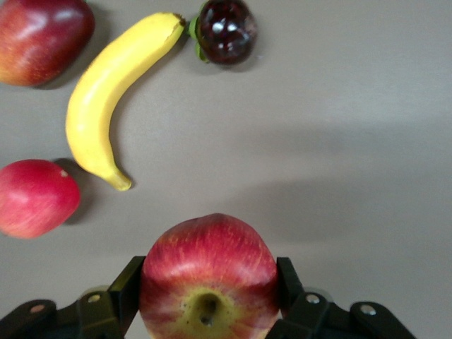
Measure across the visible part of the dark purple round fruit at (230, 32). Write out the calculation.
True size ≈ 5.6 cm
Endpoints: (195, 32), (256, 32)
Apparent size = 256 - 195 = 61 px
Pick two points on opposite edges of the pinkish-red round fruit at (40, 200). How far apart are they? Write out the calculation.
True size ≈ 7.5 cm
Endpoints: (40, 159), (40, 235)
Apparent size = 235 - 159 = 76 px
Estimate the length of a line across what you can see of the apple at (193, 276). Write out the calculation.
True size ≈ 6.6 cm
Endpoints: (141, 276), (277, 276)
Apparent size = 277 - 141 = 136 px
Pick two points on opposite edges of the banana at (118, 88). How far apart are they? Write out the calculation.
True size ≈ 16.1 cm
Endpoints: (90, 172), (141, 20)
Apparent size = √((141 - 90)² + (172 - 20)²) = 160 px
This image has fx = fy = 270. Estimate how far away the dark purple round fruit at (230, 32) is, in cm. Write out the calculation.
Distance = focal length · true size / apparent size = 270 · 5.6 / 61 = 24.8 cm
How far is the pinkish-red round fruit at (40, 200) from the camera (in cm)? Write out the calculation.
Distance = focal length · true size / apparent size = 270 · 7.5 / 76 = 26.6 cm
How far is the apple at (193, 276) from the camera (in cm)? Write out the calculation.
Distance = focal length · true size / apparent size = 270 · 6.6 / 136 = 13.1 cm
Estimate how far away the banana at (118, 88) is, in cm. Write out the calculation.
Distance = focal length · true size / apparent size = 270 · 16.1 / 160 = 27.2 cm
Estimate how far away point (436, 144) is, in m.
0.306
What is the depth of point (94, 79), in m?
0.260
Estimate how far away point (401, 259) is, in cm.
32.9
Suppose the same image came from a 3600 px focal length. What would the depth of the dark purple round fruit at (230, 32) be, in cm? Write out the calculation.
Distance = focal length · true size / apparent size = 3600 · 5.6 / 61 = 330.5 cm
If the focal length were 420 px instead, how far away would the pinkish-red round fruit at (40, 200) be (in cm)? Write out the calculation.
Distance = focal length · true size / apparent size = 420 · 7.5 / 76 = 41.4 cm
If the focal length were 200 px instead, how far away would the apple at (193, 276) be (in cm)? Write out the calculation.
Distance = focal length · true size / apparent size = 200 · 6.6 / 136 = 9.7 cm
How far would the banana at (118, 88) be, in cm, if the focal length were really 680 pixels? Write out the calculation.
Distance = focal length · true size / apparent size = 680 · 16.1 / 160 = 68.4 cm
